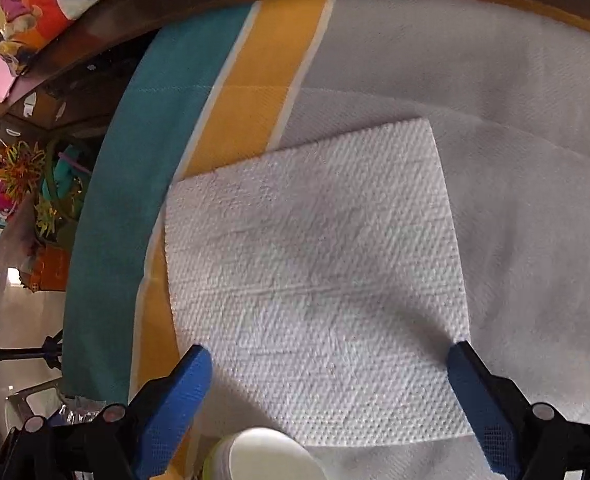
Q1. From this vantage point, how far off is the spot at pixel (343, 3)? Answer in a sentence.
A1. The distance from the camera to the spot at pixel (343, 3) is 0.148 meters.

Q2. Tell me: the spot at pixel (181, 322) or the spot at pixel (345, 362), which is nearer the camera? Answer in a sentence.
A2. In the comparison between the spot at pixel (181, 322) and the spot at pixel (345, 362), the closer to the camera is the spot at pixel (345, 362).

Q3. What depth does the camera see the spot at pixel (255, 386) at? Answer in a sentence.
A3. The scene depth at the spot at pixel (255, 386) is 0.133 meters.

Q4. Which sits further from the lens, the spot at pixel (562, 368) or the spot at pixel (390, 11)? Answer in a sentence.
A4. Comparing how far the spot at pixel (390, 11) and the spot at pixel (562, 368) are from the camera, the farther is the spot at pixel (390, 11).

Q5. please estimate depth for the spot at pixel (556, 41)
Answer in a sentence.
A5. Relative to the camera, the spot at pixel (556, 41) sits at a depth of 0.100 meters.

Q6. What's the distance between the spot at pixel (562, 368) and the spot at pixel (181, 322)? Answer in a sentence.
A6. Going straight from the spot at pixel (562, 368) to the spot at pixel (181, 322) covers 0.175 meters.

